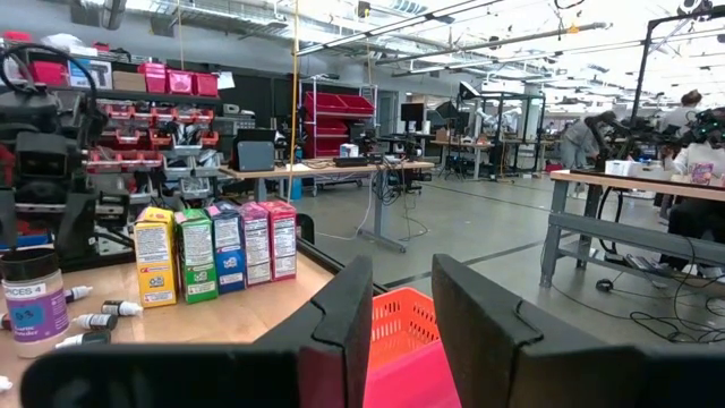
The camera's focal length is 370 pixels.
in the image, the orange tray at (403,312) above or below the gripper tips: below
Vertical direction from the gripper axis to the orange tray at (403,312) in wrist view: down
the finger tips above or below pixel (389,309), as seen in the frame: above
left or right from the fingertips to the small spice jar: left
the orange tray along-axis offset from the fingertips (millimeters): 285
